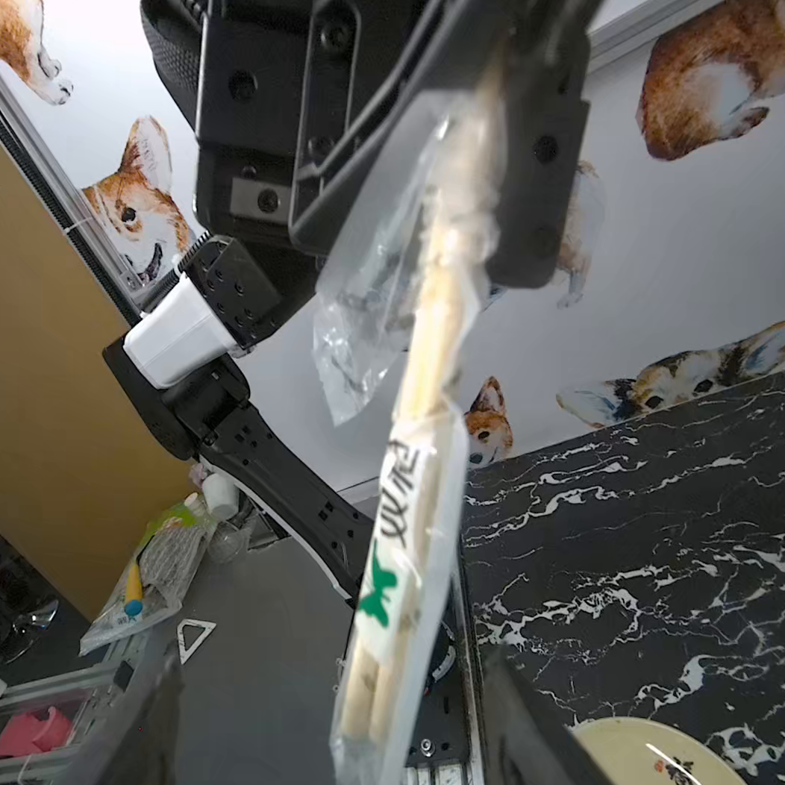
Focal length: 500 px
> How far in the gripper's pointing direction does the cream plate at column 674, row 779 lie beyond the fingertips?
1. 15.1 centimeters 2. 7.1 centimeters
1. 15.1 centimeters
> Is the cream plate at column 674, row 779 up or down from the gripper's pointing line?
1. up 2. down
2. down
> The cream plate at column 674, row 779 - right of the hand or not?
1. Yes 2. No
1. Yes
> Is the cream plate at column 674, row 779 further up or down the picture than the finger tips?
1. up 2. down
2. down
